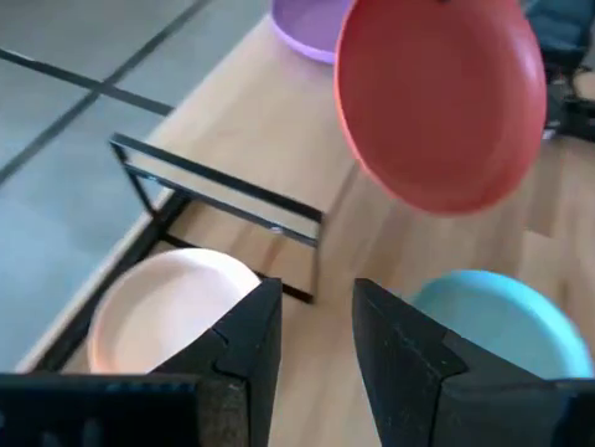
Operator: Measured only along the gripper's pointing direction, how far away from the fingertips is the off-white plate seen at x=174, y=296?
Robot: 12.1 inches.
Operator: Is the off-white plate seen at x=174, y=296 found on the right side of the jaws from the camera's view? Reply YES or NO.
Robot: NO.
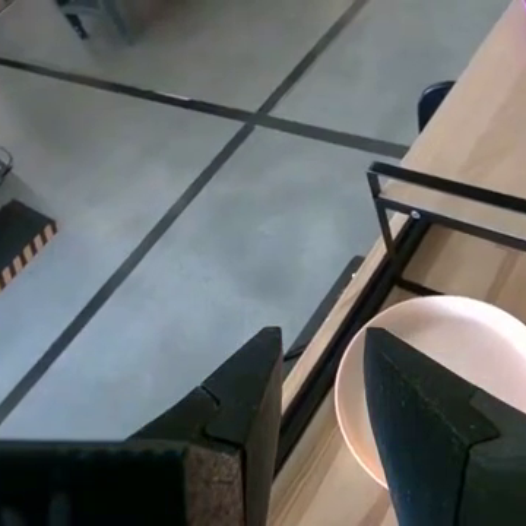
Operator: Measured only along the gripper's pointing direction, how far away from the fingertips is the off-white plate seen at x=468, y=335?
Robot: 11.7 inches.
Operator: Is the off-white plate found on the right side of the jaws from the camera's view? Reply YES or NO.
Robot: YES.
